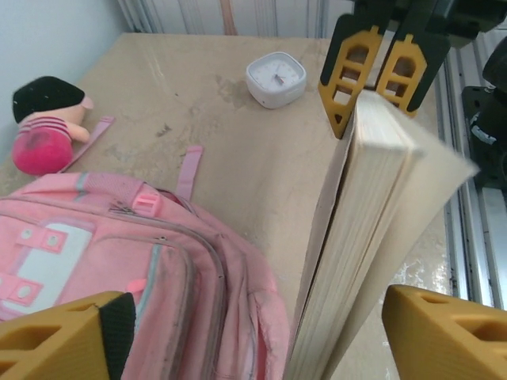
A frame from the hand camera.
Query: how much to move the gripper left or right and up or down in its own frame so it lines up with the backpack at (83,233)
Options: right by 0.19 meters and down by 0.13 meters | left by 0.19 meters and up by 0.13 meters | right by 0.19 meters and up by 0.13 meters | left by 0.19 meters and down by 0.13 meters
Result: left by 0.19 meters and down by 0.13 meters
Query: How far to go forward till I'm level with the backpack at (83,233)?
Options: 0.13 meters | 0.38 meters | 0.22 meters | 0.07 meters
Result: 0.22 meters
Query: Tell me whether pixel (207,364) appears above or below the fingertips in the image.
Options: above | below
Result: below
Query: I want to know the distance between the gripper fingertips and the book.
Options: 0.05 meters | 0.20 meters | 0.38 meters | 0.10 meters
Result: 0.05 meters
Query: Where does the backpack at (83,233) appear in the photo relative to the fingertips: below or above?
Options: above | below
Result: above
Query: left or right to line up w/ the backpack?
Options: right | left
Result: left
